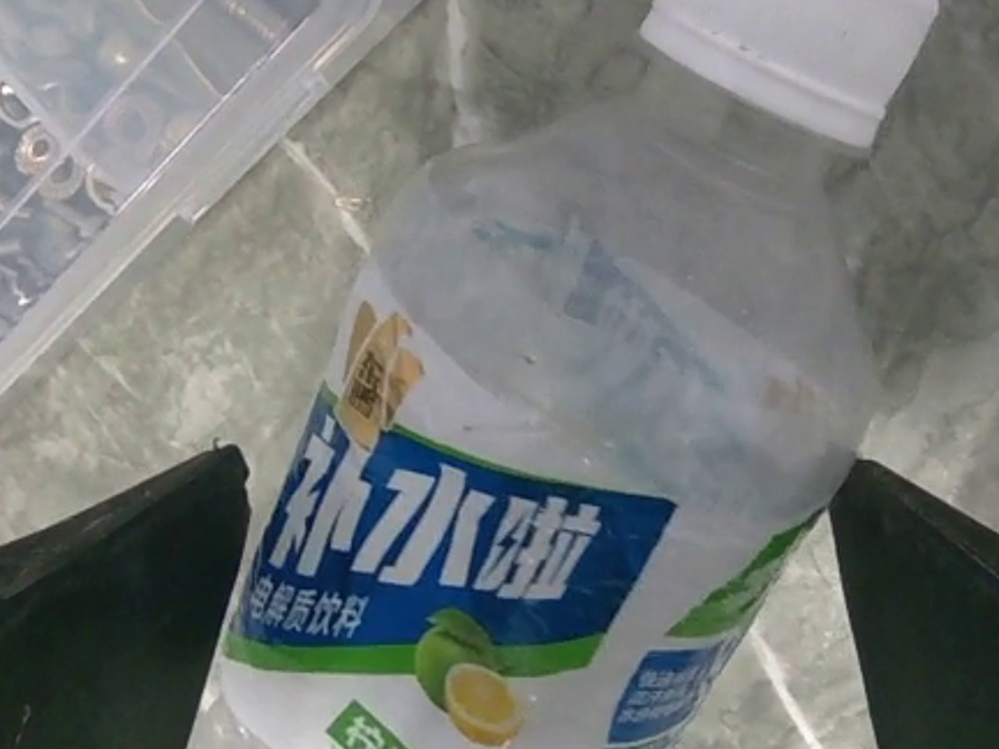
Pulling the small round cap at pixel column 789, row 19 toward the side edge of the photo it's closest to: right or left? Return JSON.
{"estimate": "right"}
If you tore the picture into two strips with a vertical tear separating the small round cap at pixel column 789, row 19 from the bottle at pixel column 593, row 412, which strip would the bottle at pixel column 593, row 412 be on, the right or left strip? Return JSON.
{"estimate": "left"}
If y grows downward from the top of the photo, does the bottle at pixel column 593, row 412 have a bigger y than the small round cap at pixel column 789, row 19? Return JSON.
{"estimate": "yes"}
